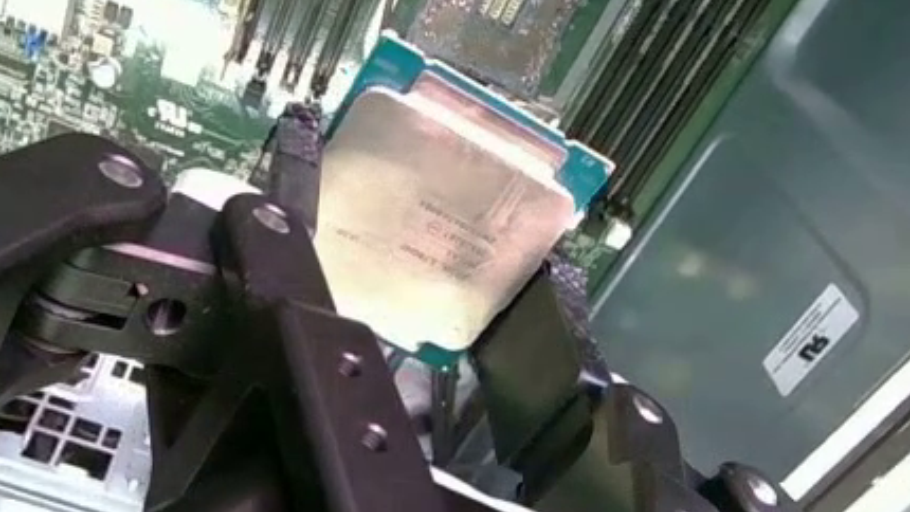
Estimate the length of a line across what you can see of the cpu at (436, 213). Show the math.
True size ≈ 4.3 cm
Edges: (323, 146), (535, 271)
Size in pixels = √((535 − 323)² + (271 − 146)²) = 246 px
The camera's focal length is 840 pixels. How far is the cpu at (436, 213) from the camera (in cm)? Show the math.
Depth = focal length × true size ÷ size in pixels = 840 × 4.3 ÷ 246 = 14.7 cm
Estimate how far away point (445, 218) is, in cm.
14.1
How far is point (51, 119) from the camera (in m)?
0.317
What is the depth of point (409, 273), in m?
0.147
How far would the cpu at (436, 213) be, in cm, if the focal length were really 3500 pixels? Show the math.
Depth = focal length × true size ÷ size in pixels = 3500 × 4.3 ÷ 246 = 61.2 cm
